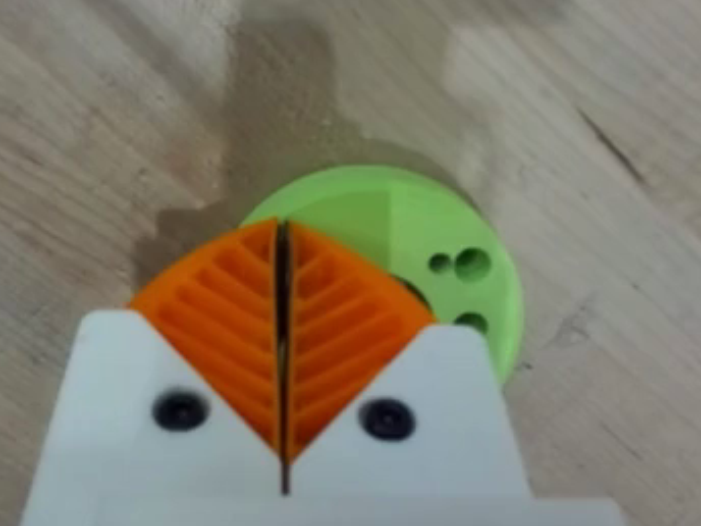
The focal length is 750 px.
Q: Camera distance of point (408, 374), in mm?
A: 126 mm, roughly.
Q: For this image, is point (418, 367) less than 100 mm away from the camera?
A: Nope
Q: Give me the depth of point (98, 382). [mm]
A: Roughly 121 mm from the viewpoint.
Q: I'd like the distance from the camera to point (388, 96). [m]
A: 0.206 m.
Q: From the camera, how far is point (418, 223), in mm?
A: Maybe 217 mm.
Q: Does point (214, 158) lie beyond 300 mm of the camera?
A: Nope
